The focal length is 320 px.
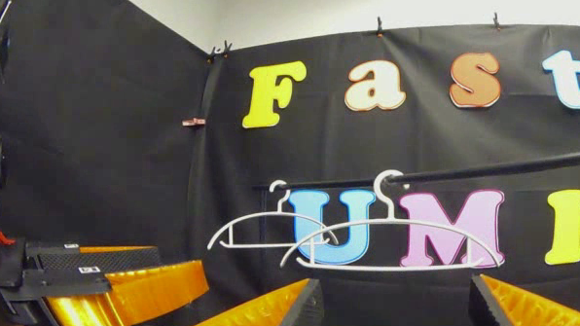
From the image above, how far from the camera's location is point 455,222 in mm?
865

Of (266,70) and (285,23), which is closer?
(266,70)

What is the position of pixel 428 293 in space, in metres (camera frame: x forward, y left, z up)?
(0.875, -0.418, -0.505)

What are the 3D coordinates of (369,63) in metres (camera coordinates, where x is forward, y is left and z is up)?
(1.137, -0.297, 0.444)

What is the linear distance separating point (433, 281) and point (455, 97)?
2.426ft

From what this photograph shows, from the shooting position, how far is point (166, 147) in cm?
126.2

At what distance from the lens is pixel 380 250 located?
0.987 metres

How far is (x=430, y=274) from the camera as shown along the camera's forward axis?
2.909 ft

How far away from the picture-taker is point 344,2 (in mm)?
1700

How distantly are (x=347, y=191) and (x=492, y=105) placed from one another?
62.2 centimetres

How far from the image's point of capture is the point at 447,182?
35.72 inches

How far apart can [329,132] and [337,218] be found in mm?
352

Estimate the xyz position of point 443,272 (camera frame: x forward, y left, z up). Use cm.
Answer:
(86.7, -46.6, -42.3)

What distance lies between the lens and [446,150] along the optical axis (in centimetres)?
94.0

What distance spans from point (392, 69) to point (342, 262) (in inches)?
32.89

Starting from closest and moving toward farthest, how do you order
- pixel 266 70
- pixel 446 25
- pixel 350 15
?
pixel 446 25 → pixel 266 70 → pixel 350 15

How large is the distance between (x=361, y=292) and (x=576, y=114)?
3.495 ft

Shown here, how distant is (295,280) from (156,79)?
3.632ft

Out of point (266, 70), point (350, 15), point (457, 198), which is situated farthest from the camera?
point (350, 15)

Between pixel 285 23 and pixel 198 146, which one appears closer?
pixel 198 146

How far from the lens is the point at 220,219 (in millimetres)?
1272

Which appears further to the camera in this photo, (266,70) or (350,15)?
(350,15)

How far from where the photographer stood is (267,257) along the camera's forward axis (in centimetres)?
117.4
